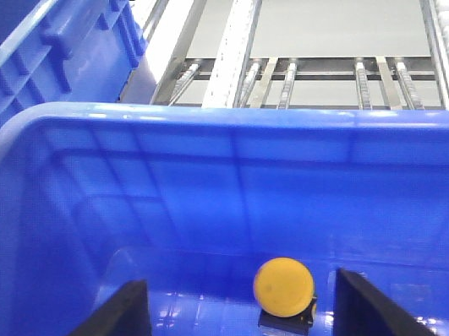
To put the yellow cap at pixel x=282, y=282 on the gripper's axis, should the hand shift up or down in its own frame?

down

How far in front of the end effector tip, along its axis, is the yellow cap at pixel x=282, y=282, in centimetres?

13.2

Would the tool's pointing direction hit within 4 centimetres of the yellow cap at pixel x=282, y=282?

No.

